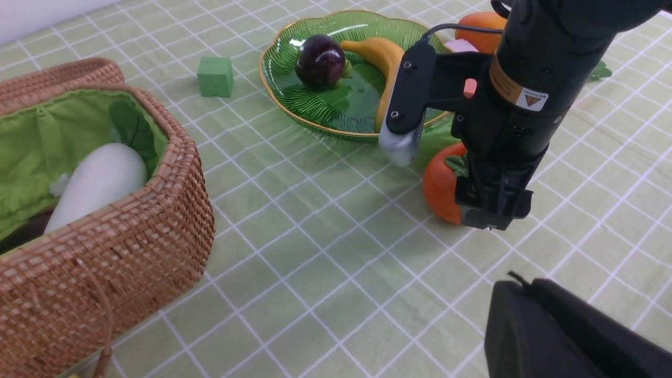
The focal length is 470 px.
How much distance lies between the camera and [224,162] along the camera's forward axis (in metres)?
0.523

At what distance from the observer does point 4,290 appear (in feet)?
0.887

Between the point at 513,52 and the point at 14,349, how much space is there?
1.175ft

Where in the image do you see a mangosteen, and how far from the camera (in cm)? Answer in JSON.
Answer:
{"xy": [321, 60], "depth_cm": 58.0}

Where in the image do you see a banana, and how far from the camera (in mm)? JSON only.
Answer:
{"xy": [386, 58], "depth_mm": 591}

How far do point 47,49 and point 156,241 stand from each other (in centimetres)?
47.8

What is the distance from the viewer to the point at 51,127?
0.398 metres

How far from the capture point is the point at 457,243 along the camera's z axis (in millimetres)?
467

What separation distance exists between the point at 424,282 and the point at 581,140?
29.4 centimetres

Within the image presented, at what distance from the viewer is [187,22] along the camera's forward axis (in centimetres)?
72.2

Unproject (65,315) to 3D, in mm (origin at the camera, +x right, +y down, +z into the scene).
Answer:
(-178, 79, 309)

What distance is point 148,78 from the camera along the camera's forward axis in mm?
622

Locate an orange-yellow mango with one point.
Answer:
(480,24)

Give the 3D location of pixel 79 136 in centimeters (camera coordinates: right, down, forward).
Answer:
(-22.9, -5.1, 42.0)

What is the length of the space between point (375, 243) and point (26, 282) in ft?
0.936

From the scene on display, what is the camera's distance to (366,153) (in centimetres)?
54.6

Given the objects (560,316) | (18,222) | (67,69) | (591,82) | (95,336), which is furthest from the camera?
(591,82)

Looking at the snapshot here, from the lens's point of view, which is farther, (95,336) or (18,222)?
(18,222)

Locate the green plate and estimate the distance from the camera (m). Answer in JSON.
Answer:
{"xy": [273, 89], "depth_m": 0.591}

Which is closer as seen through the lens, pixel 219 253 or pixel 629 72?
pixel 219 253

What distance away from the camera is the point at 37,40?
66.7cm
